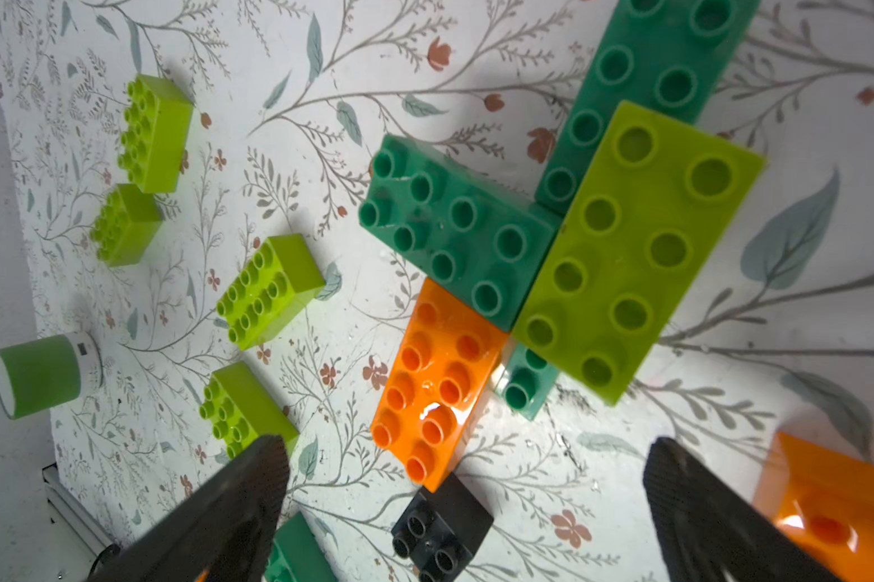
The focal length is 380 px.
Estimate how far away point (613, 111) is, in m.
0.102
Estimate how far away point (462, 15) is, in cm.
14.5
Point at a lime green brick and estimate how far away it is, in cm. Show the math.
Pixel: (667, 182)
Opposite edges: (553, 363), (695, 128)
Apparent size = √((695 − 553)² + (363 − 128)²) = 275 px
Real size ≈ 6.1 cm
Depth = focal length × real size / apparent size = 380 × 6.1 / 275 = 8.4 cm
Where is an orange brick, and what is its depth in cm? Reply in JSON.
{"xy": [446, 362], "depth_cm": 12.7}
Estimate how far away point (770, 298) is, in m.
0.108
